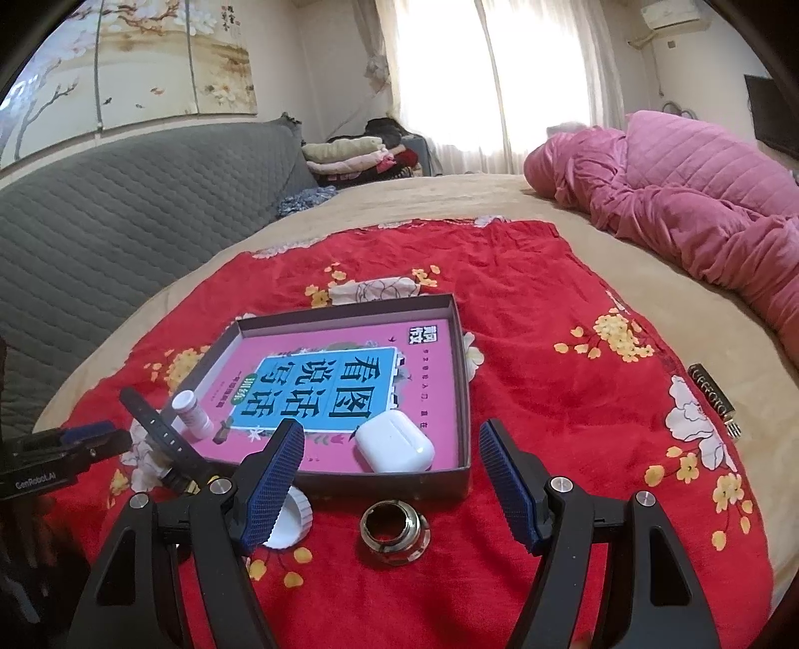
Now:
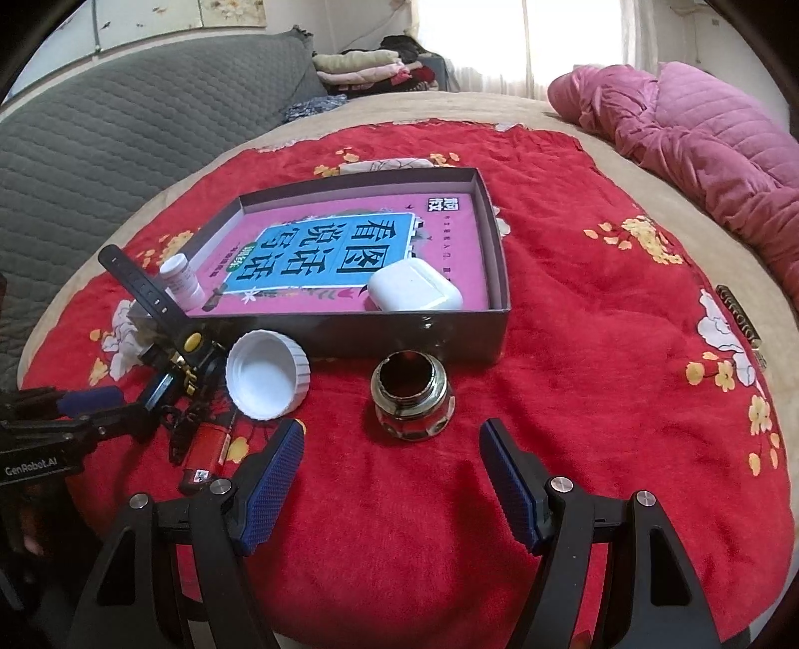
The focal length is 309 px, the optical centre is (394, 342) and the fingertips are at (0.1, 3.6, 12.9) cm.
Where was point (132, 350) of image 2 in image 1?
[151, 471]
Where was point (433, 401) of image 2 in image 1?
[409, 540]
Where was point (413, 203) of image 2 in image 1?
[396, 334]
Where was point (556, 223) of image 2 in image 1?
[528, 343]
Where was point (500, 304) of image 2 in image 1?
[465, 454]
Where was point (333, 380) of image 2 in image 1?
[330, 517]
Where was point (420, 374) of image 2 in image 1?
[397, 521]
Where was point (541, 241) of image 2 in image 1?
[512, 368]
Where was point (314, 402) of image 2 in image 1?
[316, 534]
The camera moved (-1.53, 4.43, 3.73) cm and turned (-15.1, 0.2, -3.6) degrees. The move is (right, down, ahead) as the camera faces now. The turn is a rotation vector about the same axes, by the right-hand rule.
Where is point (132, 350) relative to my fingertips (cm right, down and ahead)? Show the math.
Match in image 1: (151, 471)
Lens distortion: too large to triangulate
Depth ≈ 19.5 cm
Right of the camera ≈ -22.6 cm
Down from the camera ≈ 0.7 cm
Offset = (right, down, depth) − fingertips = (-22.6, 0.7, 19.5) − (0.1, 3.6, 12.9) = (-22.7, -2.9, 6.6) cm
Would closing now pinch that exact spot? no
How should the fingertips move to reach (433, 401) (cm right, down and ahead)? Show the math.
Match in image 1: (409, 540)
Lens distortion: too large to triangulate
Depth ≈ 13.4 cm
Right of the camera = (x − centre x) × depth / focal length = (433 − 394) × 13.4 / 309 = 1.7 cm
Down from the camera = (y − centre y) × depth / focal length = (401 − 342) × 13.4 / 309 = 2.6 cm
Offset = (right, down, depth) − fingertips = (1.7, 2.6, 13.4) − (0.1, 3.6, 12.9) = (1.6, -1.0, 0.5) cm
Would closing now pinch that exact spot? maybe
